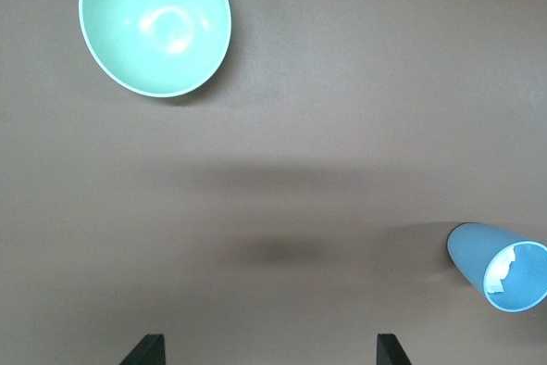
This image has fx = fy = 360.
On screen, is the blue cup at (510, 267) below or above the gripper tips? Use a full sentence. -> The blue cup at (510, 267) appears above the gripper tips in the 2D image.
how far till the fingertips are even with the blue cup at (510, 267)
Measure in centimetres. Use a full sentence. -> The blue cup at (510, 267) lies ahead of the gripper tips, along the gripper axis, by 26 cm.
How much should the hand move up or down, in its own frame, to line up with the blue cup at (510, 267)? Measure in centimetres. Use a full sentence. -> For the arm to point straight at the blue cup at (510, 267), its up/down shift in the gripper frame is 3 cm down.
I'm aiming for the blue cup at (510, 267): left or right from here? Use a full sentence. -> Relative to the gripper, the blue cup at (510, 267) is on the right.
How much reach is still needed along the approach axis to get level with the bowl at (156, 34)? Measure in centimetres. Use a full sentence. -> The forward offset of the bowl at (156, 34) from the gripper's fingertips along the tool axis is 22 cm.
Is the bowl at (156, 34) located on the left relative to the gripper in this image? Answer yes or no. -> yes
